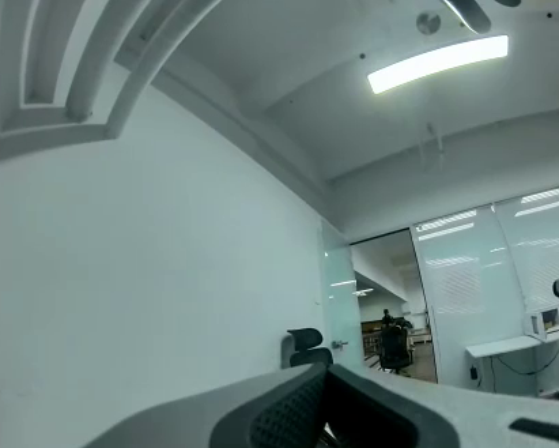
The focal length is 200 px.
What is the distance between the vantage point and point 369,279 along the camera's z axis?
136.70 inches

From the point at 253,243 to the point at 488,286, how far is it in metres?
2.491

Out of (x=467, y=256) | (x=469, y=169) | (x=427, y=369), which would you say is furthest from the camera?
(x=427, y=369)

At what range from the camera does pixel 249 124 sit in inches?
82.81

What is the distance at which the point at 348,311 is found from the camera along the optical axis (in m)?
2.130

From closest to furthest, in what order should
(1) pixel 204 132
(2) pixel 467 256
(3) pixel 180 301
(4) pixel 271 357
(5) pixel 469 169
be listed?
(3) pixel 180 301
(4) pixel 271 357
(1) pixel 204 132
(2) pixel 467 256
(5) pixel 469 169

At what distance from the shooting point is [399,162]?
276.1 cm

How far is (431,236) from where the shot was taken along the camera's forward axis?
2.102 m

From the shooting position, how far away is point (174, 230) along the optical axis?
1.038m

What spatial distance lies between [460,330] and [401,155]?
2.565m

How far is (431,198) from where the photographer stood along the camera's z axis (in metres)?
2.269

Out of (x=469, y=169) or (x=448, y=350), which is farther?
(x=469, y=169)

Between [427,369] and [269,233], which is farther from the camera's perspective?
[427,369]

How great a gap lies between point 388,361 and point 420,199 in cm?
279.7

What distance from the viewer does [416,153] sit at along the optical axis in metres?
2.621

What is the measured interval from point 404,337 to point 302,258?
9.164ft

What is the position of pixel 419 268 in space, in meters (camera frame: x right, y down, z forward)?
(1.675, 0.493, 2.052)

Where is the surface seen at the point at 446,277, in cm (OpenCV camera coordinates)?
(191.1, 54.7, 180.6)

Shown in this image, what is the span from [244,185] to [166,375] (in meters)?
1.270

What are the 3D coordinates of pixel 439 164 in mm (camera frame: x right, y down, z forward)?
(2054, -904, 2219)

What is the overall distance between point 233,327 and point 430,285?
2.189 meters

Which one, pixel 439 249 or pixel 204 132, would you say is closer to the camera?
pixel 204 132

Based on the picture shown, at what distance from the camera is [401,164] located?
272.2cm
